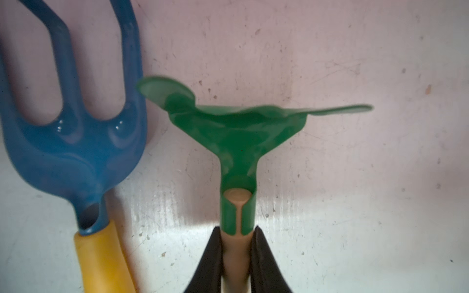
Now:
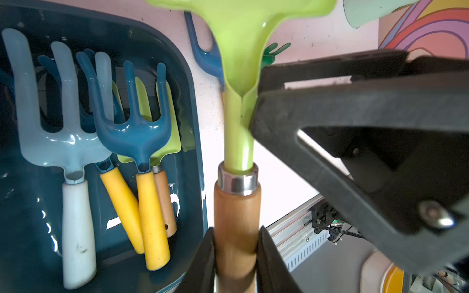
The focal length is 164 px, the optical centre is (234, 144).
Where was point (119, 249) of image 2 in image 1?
out of view
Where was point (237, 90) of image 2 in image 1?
moved
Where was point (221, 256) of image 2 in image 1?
moved
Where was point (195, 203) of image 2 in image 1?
out of view
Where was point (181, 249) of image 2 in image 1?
out of view
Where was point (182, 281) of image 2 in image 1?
on the gripper
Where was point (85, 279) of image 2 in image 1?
out of view
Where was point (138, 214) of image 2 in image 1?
out of view
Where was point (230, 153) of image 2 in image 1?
moved
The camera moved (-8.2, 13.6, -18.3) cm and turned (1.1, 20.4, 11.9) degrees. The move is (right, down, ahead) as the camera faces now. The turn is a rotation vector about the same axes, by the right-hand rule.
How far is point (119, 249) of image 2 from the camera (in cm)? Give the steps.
Same point in image 1: out of view, so can't triangulate
Depth ~ 19.8 cm
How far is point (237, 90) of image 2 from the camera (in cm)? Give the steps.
Same point in image 1: it moved, so can't triangulate
Depth ~ 6.5 cm
